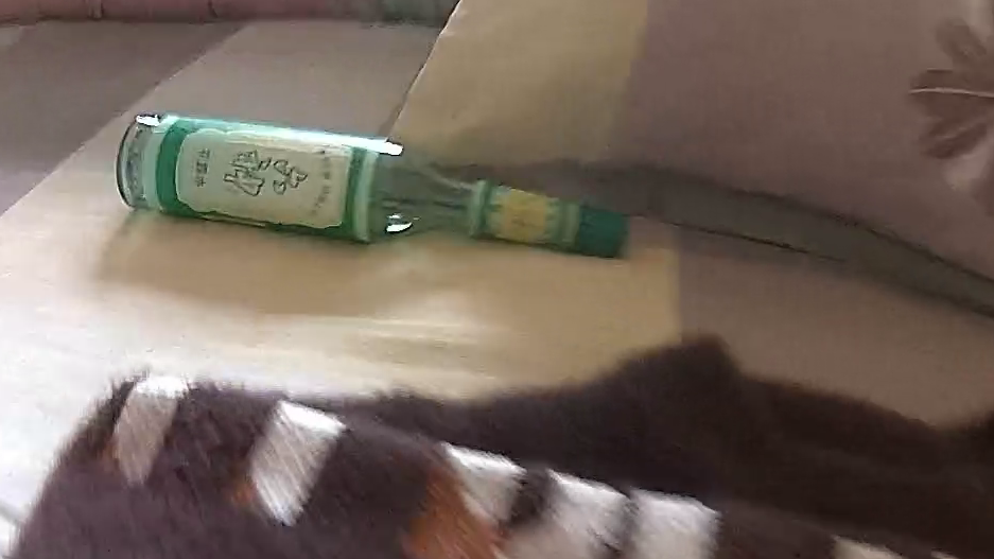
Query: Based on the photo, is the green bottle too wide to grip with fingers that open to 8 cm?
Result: No.
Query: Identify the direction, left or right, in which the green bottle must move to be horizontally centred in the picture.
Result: Right.
